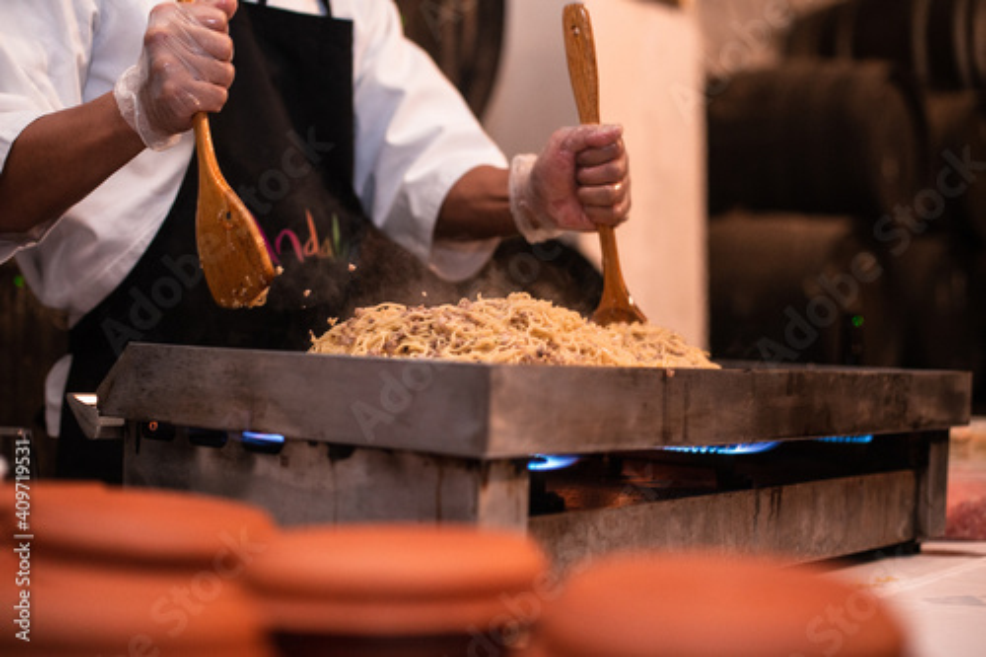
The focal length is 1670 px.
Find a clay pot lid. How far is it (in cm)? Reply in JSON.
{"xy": [395, 577], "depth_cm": 108.7}
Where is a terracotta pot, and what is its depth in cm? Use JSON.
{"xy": [712, 610], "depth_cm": 104.1}
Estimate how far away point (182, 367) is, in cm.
153.6
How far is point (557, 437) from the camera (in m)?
1.402
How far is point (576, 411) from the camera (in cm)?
141.6
